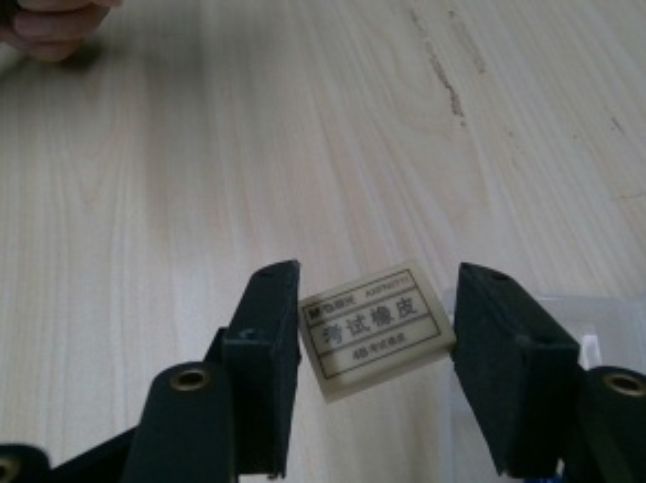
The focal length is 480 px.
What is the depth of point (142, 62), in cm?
28.1
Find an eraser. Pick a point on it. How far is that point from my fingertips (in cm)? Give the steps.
Where the fingertips would meet: pixel (368, 292), depth ≈ 11.2 cm
Eraser: pixel (375, 338), depth ≈ 8.9 cm
Forward = object depth - fingertip depth = 8.9 - 11.2 = -2.3 cm
Right of the fingertips ≈ 0.0 cm
Down from the fingertips ≈ 0.7 cm
Straight-line distance = sqrt(forward^2 + right^2 + down^2) = sqrt((-2.3)^2 + 0.0^2 + 0.7^2) = 2.4 cm
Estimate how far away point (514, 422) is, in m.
0.07
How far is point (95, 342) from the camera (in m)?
0.20
